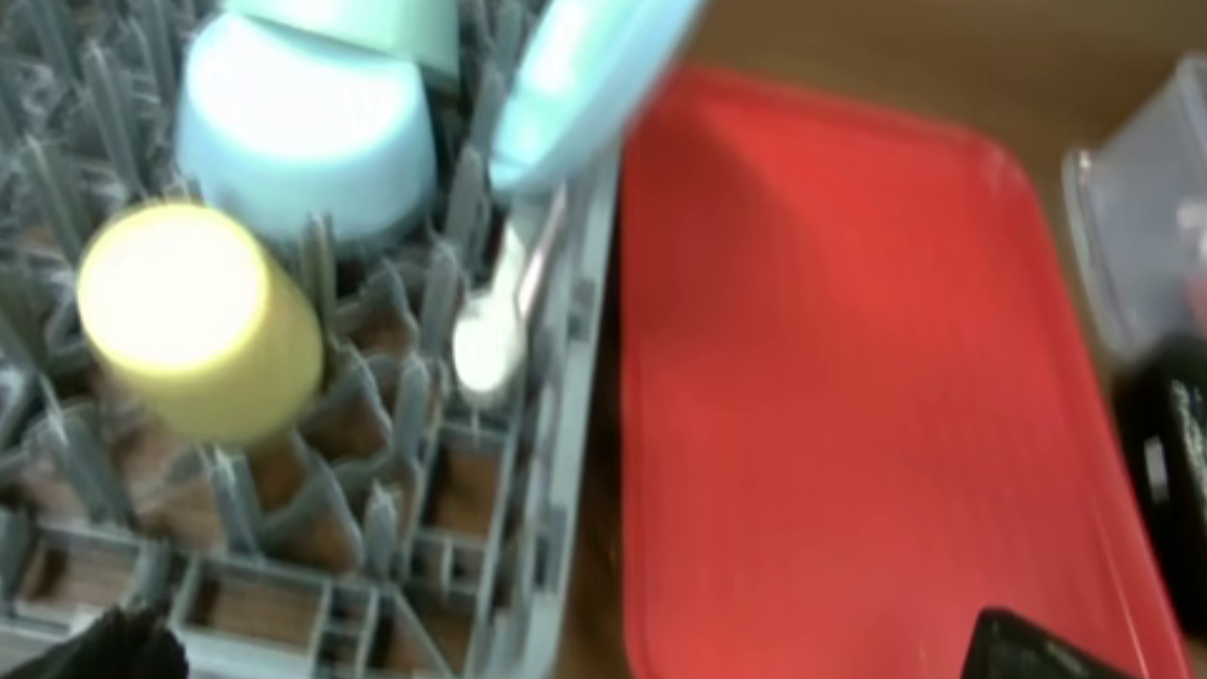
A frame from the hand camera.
- object width the yellow cup (centimetres): 6.1
